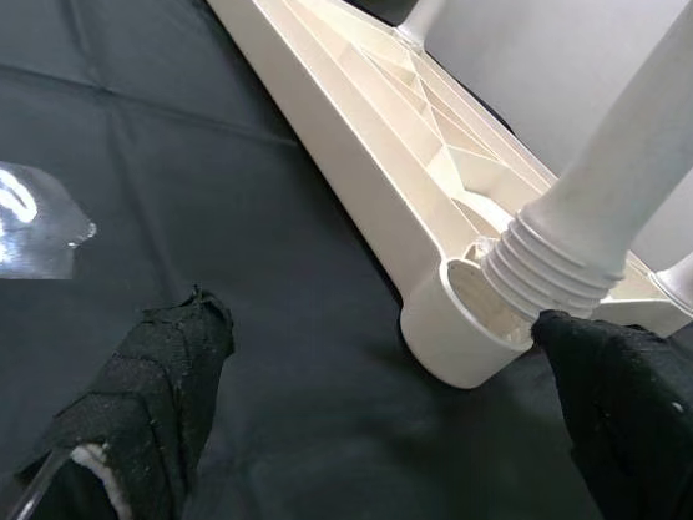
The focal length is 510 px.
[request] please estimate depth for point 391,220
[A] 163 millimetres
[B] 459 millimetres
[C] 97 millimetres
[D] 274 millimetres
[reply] D
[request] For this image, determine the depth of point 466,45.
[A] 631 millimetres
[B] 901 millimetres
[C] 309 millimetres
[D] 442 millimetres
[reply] B
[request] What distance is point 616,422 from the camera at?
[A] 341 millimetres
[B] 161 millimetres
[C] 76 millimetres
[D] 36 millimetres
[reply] C
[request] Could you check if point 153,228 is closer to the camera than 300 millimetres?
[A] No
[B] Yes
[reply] B
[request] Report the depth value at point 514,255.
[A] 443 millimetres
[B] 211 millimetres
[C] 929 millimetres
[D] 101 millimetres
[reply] B
